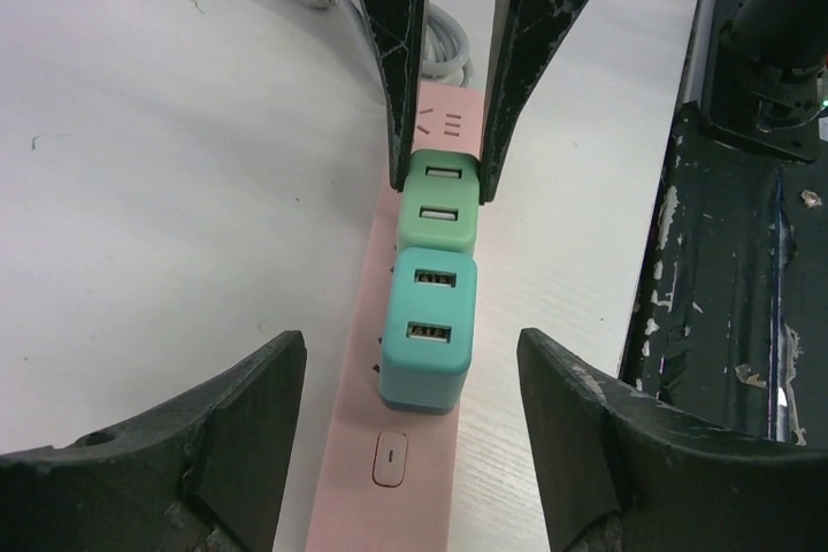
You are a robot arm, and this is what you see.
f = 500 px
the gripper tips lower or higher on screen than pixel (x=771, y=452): higher
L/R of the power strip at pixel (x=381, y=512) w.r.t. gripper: left
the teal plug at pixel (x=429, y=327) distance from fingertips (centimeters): 1.0
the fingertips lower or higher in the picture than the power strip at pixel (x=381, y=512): higher
